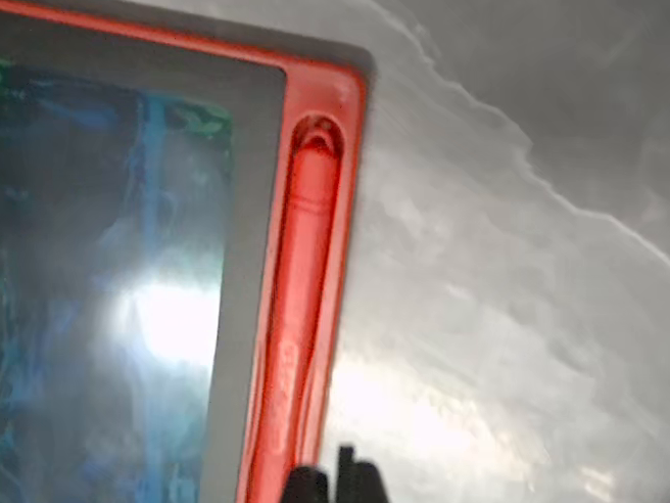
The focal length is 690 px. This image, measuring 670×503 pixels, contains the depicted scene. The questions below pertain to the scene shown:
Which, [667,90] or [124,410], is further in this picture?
[124,410]

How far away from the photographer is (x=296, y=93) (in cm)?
12.9

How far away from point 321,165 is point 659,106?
62mm

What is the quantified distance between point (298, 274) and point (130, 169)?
0.040 meters

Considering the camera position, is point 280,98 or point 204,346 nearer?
point 280,98

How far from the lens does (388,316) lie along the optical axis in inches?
5.77

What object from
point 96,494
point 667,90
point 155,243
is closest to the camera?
point 667,90

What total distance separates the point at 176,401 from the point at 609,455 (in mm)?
91

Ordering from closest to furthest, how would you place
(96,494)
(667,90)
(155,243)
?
(667,90) → (155,243) → (96,494)

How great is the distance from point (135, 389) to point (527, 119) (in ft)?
0.327

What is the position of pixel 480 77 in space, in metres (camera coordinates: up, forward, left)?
(0.031, 0.126, -0.027)

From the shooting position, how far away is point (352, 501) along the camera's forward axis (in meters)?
0.082

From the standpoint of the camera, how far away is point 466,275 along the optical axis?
0.141 meters

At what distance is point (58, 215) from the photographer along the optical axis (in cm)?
14.5

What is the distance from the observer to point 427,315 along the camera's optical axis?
0.476 ft

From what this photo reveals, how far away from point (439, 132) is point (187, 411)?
0.080 meters

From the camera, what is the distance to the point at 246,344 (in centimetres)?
15.0

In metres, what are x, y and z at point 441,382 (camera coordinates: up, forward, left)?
(-0.024, 0.150, -0.021)

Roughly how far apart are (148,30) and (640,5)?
9.1cm

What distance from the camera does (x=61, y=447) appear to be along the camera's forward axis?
16.7cm

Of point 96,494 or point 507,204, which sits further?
point 96,494

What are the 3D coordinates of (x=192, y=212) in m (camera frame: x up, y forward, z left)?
(0.008, 0.141, 0.030)

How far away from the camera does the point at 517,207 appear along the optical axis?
0.441ft
